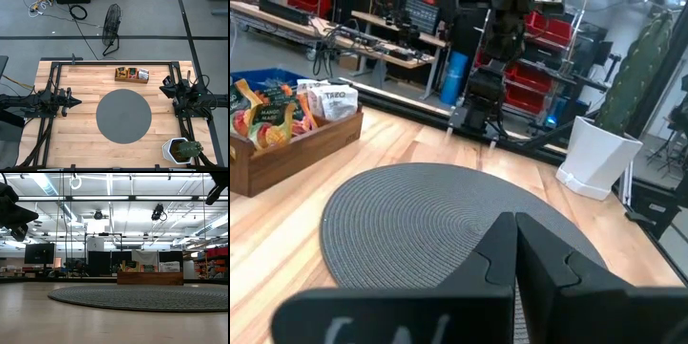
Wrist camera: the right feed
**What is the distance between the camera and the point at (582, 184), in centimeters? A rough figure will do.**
62 cm

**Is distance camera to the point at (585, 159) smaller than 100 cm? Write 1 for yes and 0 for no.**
1

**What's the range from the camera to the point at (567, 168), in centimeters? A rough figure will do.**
65 cm

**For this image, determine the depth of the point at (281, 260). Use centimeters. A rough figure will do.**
29 cm

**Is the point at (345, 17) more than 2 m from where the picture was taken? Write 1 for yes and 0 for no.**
1

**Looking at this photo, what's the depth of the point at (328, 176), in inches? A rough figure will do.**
17 in

